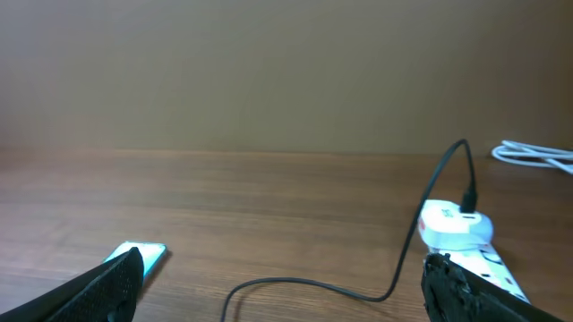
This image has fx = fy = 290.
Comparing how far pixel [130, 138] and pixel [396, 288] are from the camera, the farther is pixel [130, 138].
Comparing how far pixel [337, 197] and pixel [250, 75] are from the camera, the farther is pixel [250, 75].
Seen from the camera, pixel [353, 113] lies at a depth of 59.7 centimetres.
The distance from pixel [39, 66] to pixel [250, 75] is 49.7 centimetres.
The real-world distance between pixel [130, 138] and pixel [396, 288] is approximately 66.4 centimetres.
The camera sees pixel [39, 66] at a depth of 66.0 centimetres.
